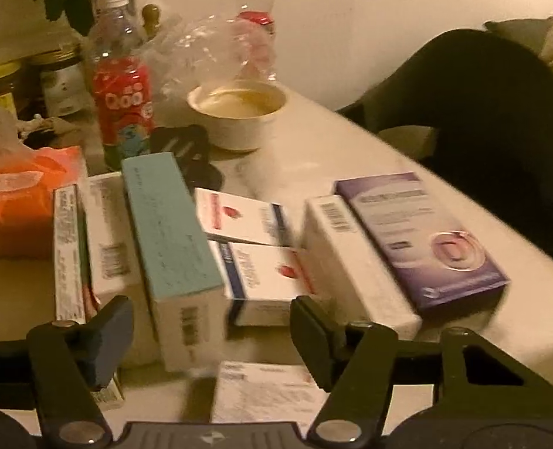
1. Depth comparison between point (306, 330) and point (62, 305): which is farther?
point (62, 305)
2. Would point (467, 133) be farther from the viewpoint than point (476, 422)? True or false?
true
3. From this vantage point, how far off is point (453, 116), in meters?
0.91 metres
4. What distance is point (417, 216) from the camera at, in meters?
0.33 metres
